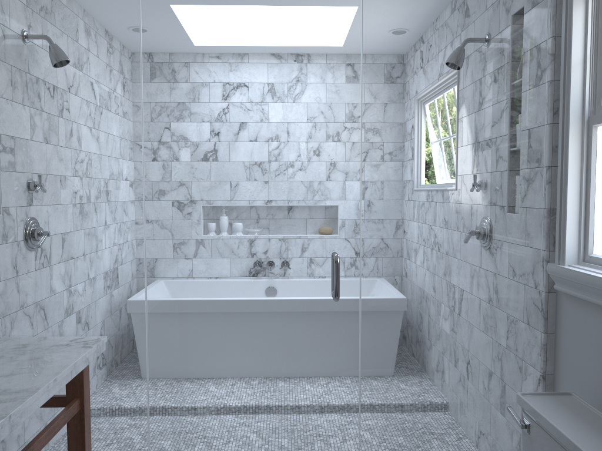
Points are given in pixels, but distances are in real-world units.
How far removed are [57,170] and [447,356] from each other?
4.24m

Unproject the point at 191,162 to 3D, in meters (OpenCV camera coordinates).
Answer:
(-1.34, -0.78, 6.40)

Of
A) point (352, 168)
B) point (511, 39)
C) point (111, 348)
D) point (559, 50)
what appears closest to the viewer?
point (559, 50)

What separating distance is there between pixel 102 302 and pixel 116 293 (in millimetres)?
278

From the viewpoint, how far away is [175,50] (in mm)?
6860

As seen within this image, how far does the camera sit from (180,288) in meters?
5.83

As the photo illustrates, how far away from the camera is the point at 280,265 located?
5962 mm

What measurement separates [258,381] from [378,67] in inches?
175

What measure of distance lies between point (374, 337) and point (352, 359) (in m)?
0.32

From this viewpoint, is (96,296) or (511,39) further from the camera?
(511,39)

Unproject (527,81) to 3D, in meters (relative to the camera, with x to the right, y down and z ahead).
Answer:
(2.31, -1.47, 5.32)

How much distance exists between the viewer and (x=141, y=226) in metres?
6.15

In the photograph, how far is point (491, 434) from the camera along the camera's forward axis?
14.3 feet

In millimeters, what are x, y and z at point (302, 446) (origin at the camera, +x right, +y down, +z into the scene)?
(11, 1712, 4043)

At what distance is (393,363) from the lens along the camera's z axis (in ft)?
16.9

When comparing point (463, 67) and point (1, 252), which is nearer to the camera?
point (1, 252)

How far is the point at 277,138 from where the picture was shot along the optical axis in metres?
6.55

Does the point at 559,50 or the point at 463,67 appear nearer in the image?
the point at 559,50

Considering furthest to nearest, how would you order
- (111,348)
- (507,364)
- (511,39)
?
(511,39) → (111,348) → (507,364)

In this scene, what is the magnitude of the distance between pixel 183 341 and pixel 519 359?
3.01 m

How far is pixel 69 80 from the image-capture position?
573 cm

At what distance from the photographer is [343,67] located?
696 centimetres

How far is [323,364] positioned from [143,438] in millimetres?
1720
